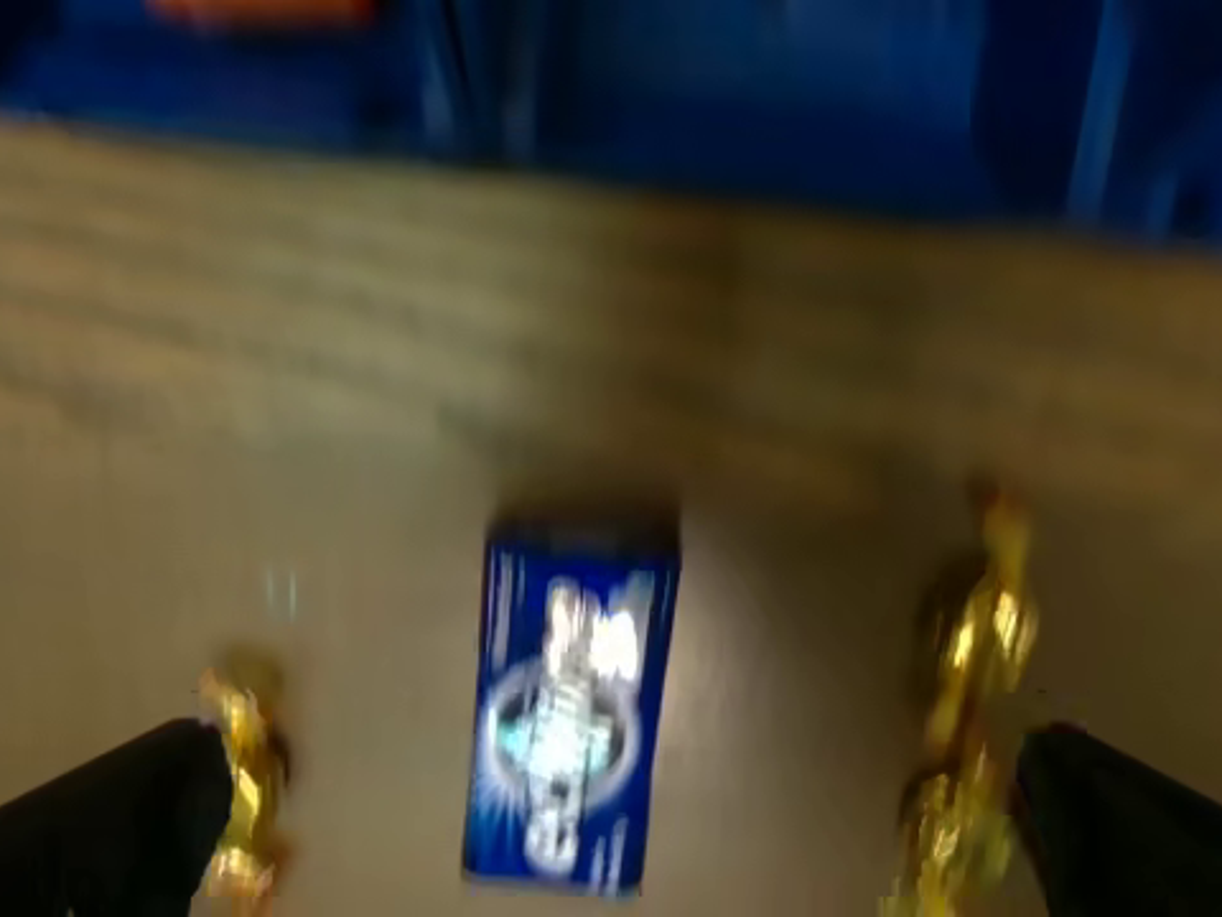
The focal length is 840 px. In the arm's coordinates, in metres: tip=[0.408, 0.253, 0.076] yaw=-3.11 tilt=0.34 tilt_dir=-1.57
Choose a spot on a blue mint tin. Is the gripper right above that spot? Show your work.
Blue mint tin: pixel (579, 574)
Spot straight below the gripper: (636, 572)
Offset right in the image: about -0.011 m
Offset up in the image: about -0.001 m
Image right, in the arm's axes = (cos(yaw), sin(yaw)) = (cos(-3.11), sin(-3.11)) = (-1.000, -0.032)
Image up, in the arm's axes = (-sin(yaw), cos(yaw)) = (0.032, -1.000)
Move = offset right * image right + offset up * image up = -0.011 * (-1.000, -0.032) + (-0.001) * (0.032, -1.000) = (0.011, 0.001) m
Goal = tip + move = (0.408, 0.253) + (0.011, 0.001) = (0.419, 0.254) m
Distance to move = sqrt(0.011^2 + 0.001^2) = 0.011 m
Lined up (within 0.02 m)? 0.011 < 0.02, so yes
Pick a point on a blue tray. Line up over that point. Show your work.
Blue tray: pixel (352, 87)
Spot straight below the gripper: (636, 572)
Offset right in the image: about -0.051 m
Offset up in the image: about 0.088 m
Image right, in the arm's axes = (cos(yaw), sin(yaw)) = (cos(-3.11), sin(-3.11)) = (-1.000, -0.032)
Image up, in the arm's axes = (-sin(yaw), cos(yaw)) = (0.032, -1.000)
Move = offset right * image right + offset up * image up = -0.051 * (-1.000, -0.032) + 0.088 * (0.032, -1.000) = (0.054, -0.086) m
Goal = tip + move = (0.408, 0.253) + (0.054, -0.086) = (0.462, 0.167) m
Distance to move = sqrt(0.054^2 + (-0.086)^2) = 0.102 m
Already lined up (within 0.02 m)? 0.102 >= 0.02, so no
